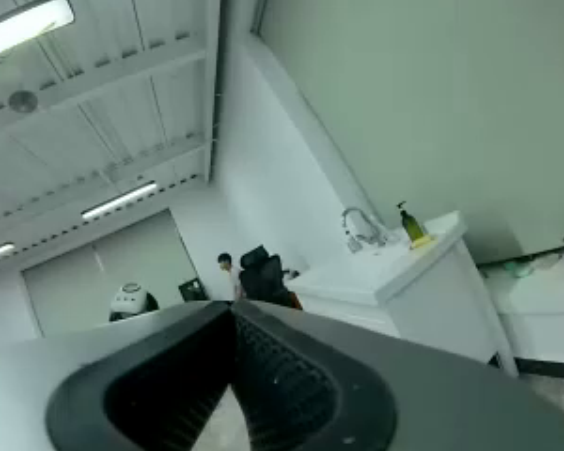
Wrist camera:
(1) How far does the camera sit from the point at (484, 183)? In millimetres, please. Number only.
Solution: 1101
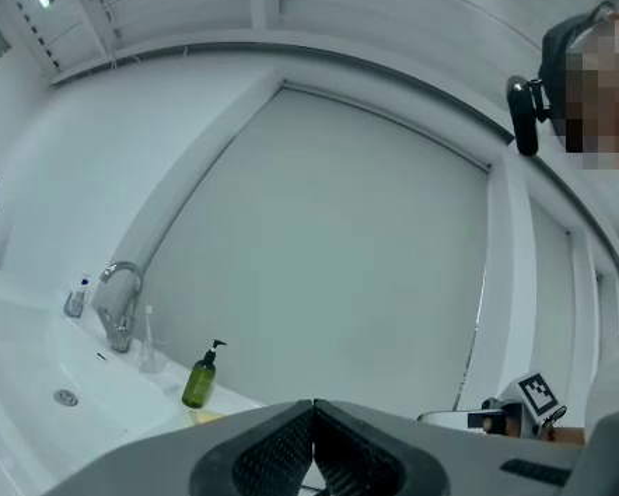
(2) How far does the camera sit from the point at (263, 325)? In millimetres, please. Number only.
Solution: 756
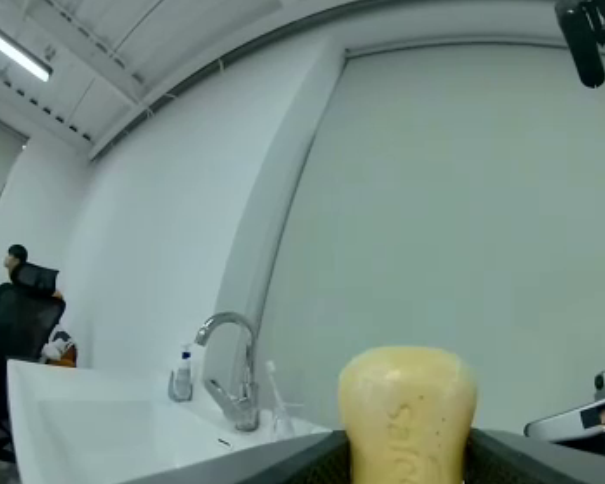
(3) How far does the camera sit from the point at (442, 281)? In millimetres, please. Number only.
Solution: 651
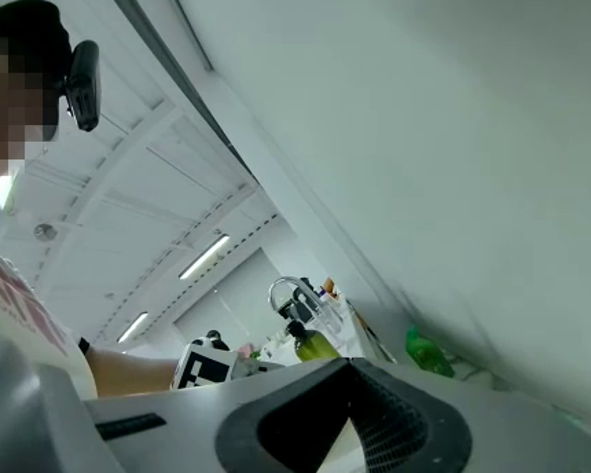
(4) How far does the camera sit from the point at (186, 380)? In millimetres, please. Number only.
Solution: 218
